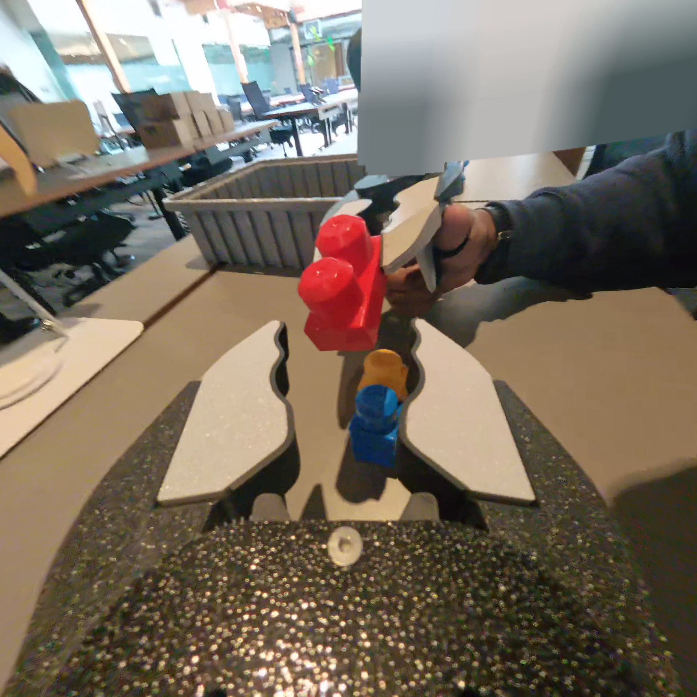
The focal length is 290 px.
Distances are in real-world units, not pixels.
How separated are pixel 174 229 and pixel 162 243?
82.2 cm

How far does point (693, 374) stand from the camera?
234mm

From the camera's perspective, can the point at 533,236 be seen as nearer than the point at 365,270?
No

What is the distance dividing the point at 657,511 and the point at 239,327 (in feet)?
1.25

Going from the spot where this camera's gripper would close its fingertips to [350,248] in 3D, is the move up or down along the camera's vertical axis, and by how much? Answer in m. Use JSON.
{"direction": "up", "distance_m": 0.036}

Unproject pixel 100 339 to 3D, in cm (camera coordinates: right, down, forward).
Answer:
(-30.4, -1.0, 35.8)

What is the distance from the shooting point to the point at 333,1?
477.8 centimetres

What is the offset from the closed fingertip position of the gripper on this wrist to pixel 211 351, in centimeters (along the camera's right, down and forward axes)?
(-15.2, 1.5, 18.1)

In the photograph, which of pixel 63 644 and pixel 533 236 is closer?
pixel 63 644

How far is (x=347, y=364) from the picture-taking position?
0.29m

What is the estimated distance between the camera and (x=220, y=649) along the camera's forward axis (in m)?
0.04

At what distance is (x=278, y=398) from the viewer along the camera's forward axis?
0.274 ft

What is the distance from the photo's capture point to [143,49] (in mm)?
4829

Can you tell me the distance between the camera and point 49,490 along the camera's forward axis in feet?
0.73

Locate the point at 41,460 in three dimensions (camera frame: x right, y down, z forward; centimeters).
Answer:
(-25.4, 9.3, 24.2)

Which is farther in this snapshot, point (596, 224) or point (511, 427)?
point (596, 224)

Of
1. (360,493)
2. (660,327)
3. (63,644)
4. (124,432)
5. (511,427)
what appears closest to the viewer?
(63,644)

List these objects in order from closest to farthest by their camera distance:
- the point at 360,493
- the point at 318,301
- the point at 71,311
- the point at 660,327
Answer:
the point at 318,301 < the point at 360,493 < the point at 660,327 < the point at 71,311

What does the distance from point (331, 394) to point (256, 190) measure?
1.800 feet

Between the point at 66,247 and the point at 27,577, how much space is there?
83.27 inches

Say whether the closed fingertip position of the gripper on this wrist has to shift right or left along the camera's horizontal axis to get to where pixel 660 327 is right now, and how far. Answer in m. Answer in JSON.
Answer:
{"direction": "right", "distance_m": 0.294}

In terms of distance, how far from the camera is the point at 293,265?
1.479ft

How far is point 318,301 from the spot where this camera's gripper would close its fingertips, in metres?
0.03

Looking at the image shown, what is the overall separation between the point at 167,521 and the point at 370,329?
3.87 inches

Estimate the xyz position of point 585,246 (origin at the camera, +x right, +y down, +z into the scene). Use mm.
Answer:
(224, -97, 276)

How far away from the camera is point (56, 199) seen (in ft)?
4.20

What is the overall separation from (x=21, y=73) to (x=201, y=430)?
8225 mm
